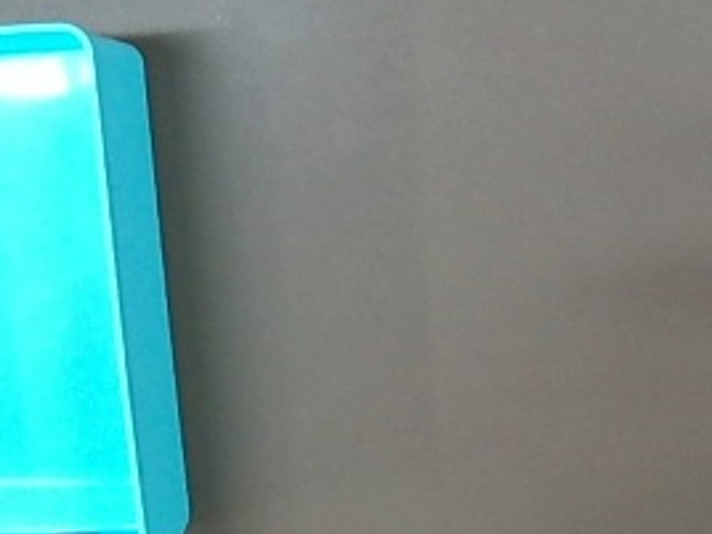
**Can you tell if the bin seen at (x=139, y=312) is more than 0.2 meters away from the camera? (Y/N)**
Y

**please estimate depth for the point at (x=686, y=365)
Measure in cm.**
I'd estimate 60.6 centimeters.

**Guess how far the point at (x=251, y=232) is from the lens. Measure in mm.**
Depth: 625 millimeters.

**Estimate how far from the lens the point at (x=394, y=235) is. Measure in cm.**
Depth: 61.4 centimeters.

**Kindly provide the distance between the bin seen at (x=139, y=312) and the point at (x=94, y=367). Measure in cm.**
That's roughly 9.4 centimeters.

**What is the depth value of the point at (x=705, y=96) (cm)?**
About 57.3 centimeters.

